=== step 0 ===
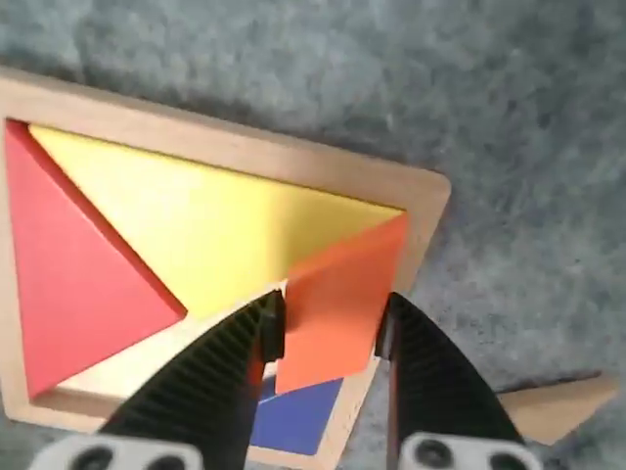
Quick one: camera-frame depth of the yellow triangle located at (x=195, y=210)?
About 12.0 cm.
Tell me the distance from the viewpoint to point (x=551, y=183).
About 12.1 cm.
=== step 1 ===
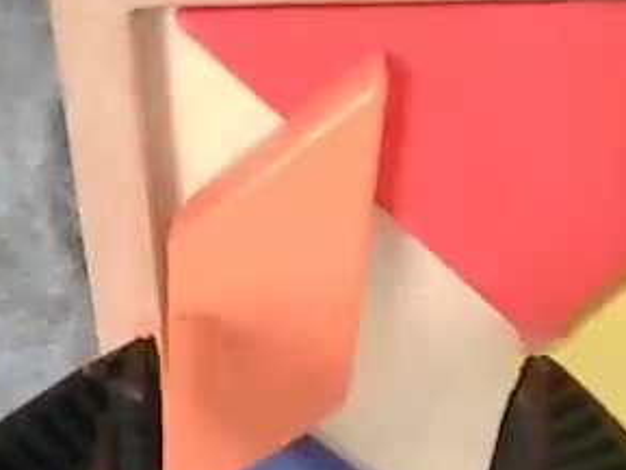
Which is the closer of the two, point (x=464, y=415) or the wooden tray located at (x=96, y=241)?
The wooden tray located at (x=96, y=241).
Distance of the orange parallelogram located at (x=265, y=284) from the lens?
About 13.7 cm.
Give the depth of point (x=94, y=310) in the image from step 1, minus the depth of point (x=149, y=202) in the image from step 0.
2.5 cm.
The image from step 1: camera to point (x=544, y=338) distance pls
About 14.8 cm.
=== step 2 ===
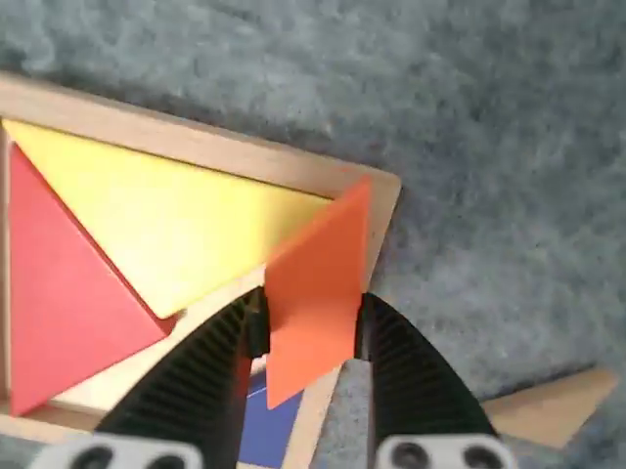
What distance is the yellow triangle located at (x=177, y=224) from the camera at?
About 12.7 cm.
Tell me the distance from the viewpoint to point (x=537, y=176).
About 12.6 cm.
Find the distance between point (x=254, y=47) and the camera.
About 11.7 cm.
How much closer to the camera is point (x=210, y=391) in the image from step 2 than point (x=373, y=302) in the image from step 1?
6.0 cm.
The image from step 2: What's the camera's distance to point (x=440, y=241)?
About 13.4 cm.
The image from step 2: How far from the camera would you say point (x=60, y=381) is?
About 14.9 cm.
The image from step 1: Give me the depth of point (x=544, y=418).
About 11.5 cm.
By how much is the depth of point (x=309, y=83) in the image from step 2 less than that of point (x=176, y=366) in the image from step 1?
2.4 cm.
